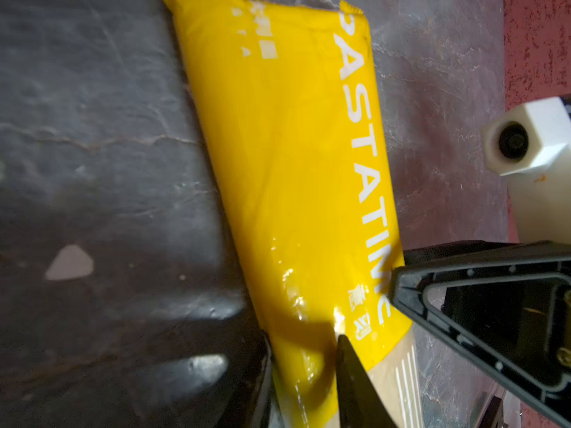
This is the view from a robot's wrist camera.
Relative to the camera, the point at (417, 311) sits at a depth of 0.098 m.
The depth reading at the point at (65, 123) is 0.066 m.
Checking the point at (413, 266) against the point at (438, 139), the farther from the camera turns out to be the point at (438, 139).
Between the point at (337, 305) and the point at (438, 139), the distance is 0.204 m.
